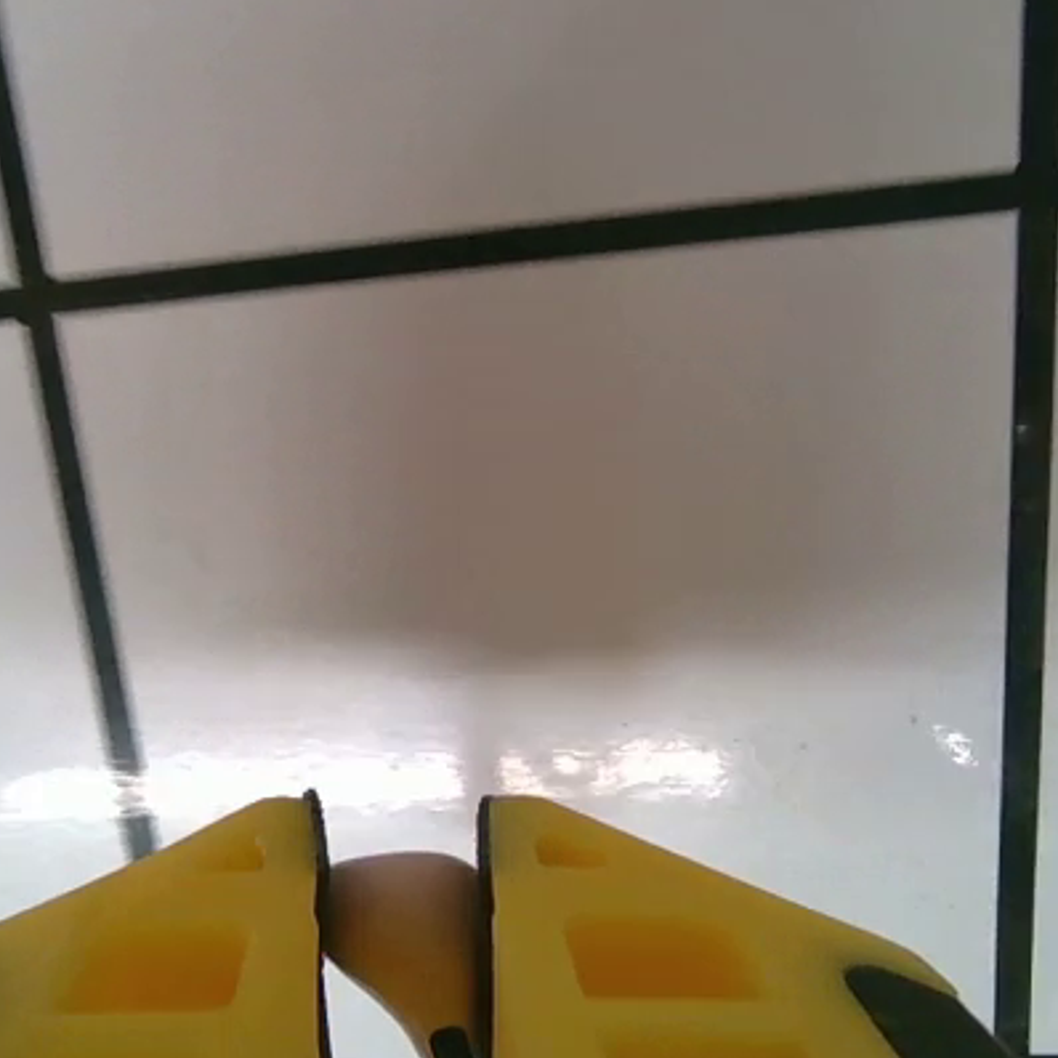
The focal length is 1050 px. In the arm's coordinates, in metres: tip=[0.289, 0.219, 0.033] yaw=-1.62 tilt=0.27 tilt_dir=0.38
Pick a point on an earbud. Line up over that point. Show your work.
Earbud: pixel (410, 955)
Spot straight below the gripper: (405, 861)
Error right in the image ~ 0.001 m
Error up in the image ~ -0.007 m
Image right, in the arm's axes = (cos(yaw), sin(yaw)) = (cos(-1.62), sin(-1.62)) = (-0.049, -0.999)
Image up, in the arm's axes = (-sin(yaw), cos(yaw)) = (0.999, -0.049)
Move = error right * image right + error up * image up = 0.001 * (-0.049, -0.999) + (-0.007) * (0.999, -0.049) = (-0.007, -0.001) m
New position = tip + move = (0.289, 0.219) + (-0.007, -0.001) = (0.282, 0.218) m
Length of the move = sqrt((-0.007)**2 + (-0.001)**2) = 0.007 m
Lined up before the move (within 0.02 m)? 0.007 < 0.02, so yes
